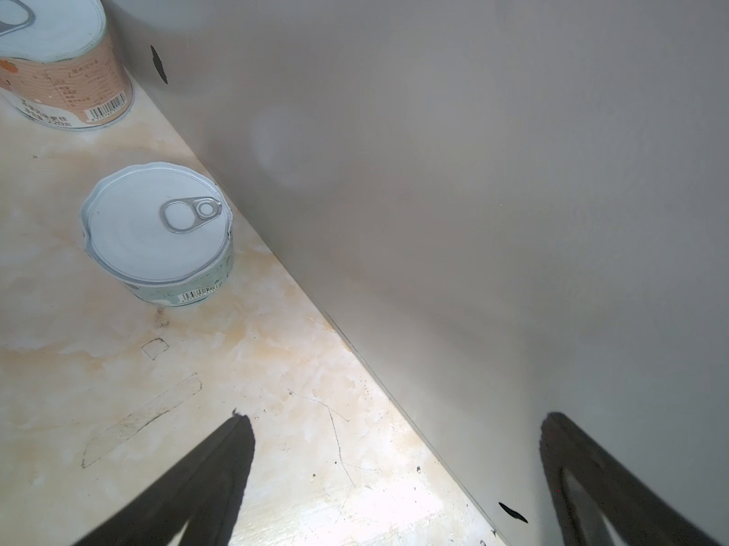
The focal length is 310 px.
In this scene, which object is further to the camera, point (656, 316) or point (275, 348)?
point (275, 348)

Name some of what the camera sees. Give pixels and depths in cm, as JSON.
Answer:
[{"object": "peach-labelled can", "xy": [46, 62], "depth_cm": 19.6}, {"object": "teal-labelled can", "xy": [160, 231], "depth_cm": 19.4}]

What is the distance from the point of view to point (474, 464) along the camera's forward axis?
0.715 feet

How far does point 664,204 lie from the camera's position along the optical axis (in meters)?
0.055

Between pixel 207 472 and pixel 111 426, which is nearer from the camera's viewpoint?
pixel 207 472

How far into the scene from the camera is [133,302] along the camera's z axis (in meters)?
0.233

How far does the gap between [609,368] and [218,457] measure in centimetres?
11.4

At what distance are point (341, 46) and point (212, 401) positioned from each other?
0.228m

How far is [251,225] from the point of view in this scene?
27.1cm

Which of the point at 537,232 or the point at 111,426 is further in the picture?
the point at 111,426

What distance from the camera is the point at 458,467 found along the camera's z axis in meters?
0.246

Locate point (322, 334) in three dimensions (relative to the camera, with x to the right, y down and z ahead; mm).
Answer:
(-34, 49, 270)

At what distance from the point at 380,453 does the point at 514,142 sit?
258mm

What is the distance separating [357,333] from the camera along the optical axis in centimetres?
23.8

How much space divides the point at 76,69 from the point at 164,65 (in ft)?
0.175

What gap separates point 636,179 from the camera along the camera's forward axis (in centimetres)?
5.7

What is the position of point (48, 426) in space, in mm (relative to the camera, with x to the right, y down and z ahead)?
(-184, 84, 204)

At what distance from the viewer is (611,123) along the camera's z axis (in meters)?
0.054
